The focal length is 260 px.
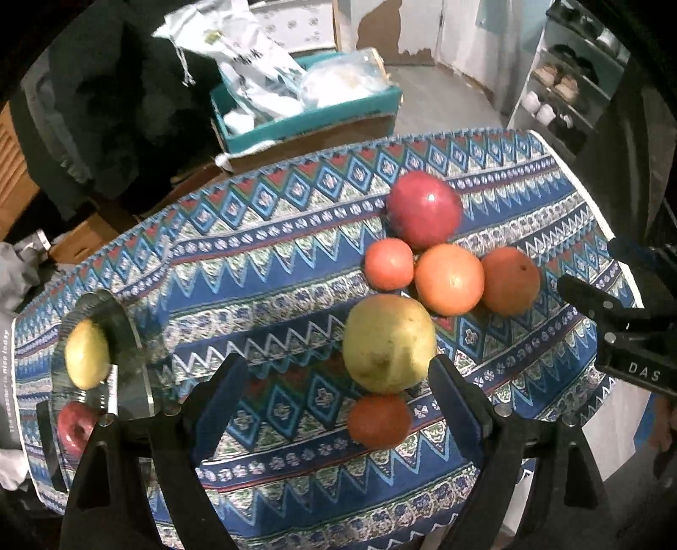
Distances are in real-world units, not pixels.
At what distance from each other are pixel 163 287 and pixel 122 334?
83 millimetres

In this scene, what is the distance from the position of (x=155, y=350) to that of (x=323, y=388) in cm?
17.2

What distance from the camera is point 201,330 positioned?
19.8 centimetres

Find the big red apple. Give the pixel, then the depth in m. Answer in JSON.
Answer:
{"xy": [424, 207], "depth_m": 0.198}

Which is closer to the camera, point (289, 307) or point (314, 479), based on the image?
point (314, 479)

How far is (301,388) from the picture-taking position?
19.5 centimetres

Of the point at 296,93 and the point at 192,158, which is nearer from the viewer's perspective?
the point at 296,93

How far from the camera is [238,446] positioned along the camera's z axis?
0.535 ft

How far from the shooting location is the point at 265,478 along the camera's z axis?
15.5 cm

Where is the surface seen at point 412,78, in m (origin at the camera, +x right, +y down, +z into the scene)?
(0.437, -1.193, 1.096)

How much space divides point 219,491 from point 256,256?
0.707 feet

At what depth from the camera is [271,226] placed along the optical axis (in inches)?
9.96

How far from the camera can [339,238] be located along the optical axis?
25.3 cm

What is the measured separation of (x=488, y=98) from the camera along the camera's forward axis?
102.9 cm

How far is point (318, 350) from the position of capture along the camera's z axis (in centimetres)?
21.1

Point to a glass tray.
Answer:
[126,334]

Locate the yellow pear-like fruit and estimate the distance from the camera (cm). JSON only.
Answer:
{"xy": [389, 343], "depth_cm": 15.1}

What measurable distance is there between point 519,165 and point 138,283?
21.23 inches

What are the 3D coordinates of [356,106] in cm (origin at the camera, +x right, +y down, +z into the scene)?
(3.5, -32.1, 38.7)

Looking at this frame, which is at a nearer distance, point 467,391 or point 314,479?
point 467,391
